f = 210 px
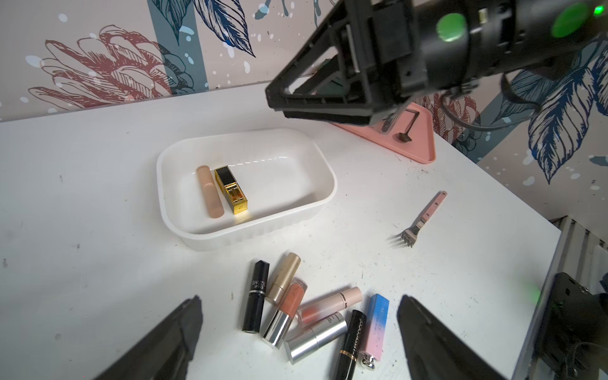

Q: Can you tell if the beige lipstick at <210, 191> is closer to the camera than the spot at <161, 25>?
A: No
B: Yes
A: B
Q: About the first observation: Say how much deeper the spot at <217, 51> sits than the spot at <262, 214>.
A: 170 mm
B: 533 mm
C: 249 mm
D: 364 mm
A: A
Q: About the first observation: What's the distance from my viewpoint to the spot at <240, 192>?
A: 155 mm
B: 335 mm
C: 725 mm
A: B
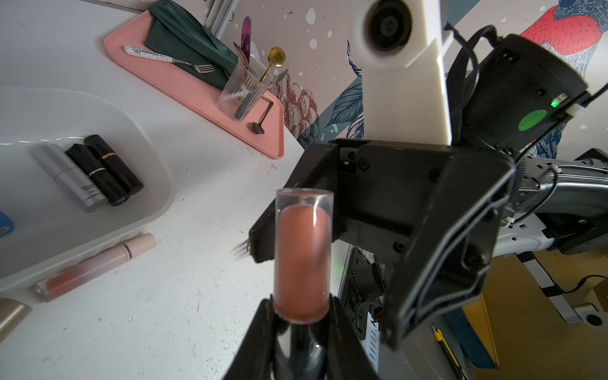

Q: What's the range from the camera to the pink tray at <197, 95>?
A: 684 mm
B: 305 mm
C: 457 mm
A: C
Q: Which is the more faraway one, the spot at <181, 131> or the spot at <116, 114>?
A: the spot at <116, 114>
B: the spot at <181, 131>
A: B
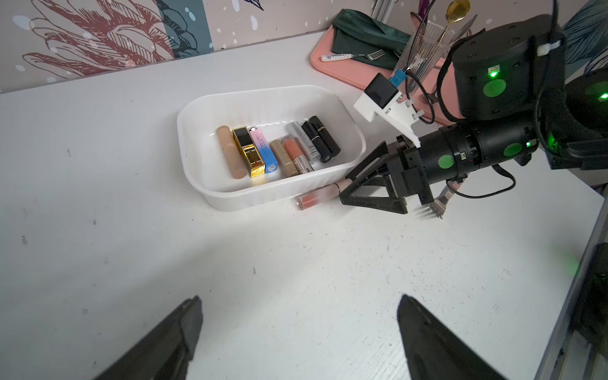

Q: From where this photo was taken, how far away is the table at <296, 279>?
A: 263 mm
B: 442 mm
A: A
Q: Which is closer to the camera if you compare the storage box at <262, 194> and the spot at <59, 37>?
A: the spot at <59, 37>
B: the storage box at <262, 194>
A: B
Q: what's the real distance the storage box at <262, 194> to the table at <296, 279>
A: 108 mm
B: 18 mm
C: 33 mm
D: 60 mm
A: A
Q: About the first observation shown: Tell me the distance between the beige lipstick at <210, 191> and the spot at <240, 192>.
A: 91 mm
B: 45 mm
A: B
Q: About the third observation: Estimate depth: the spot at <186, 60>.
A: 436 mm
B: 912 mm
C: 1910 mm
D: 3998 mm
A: A
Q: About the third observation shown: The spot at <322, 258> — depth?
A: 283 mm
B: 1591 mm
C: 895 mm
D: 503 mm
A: A
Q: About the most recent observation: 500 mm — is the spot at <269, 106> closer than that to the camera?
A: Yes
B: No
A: A
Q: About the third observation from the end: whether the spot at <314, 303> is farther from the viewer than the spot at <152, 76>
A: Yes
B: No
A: B
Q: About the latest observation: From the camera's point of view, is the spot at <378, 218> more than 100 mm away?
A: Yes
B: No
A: A
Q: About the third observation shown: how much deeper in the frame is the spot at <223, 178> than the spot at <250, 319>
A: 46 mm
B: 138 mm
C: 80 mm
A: C
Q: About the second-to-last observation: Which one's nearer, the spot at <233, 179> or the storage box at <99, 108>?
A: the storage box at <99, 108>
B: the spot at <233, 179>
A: A
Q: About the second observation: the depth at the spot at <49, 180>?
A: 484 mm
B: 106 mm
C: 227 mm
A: C
